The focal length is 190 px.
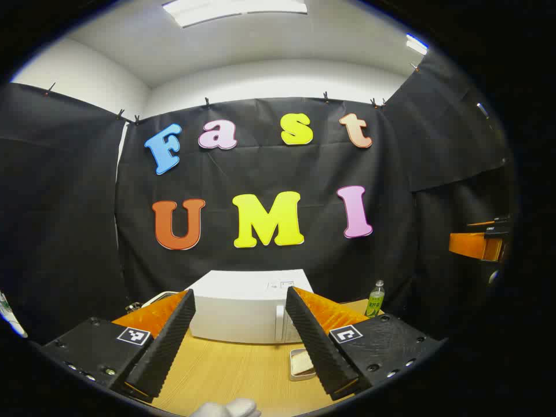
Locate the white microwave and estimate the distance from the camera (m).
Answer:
[240, 310], 0.416 m

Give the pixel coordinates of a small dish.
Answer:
[302, 363]

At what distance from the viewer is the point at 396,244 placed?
2.788ft

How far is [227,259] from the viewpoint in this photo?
81.7 cm

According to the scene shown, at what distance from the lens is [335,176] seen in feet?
2.931

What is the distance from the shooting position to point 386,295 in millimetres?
815

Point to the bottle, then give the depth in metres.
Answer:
(376, 299), 0.489 metres

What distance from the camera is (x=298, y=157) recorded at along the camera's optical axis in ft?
2.964

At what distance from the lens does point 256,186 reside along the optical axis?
2.888 ft

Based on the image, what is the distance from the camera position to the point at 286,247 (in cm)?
84.3

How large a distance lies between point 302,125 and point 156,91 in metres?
1.554

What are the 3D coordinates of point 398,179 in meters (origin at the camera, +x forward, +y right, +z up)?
(0.891, 0.699, 0.184)

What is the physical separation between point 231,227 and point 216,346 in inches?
23.25

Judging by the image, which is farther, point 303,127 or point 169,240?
point 303,127

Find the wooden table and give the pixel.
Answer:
(233,370)

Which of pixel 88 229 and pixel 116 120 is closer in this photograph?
pixel 88 229

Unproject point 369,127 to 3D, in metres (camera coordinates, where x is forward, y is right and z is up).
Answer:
(0.938, 0.587, 0.550)

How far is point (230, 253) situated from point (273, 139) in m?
0.685

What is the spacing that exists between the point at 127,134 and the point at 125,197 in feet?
1.661

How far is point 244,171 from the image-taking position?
2.897 ft
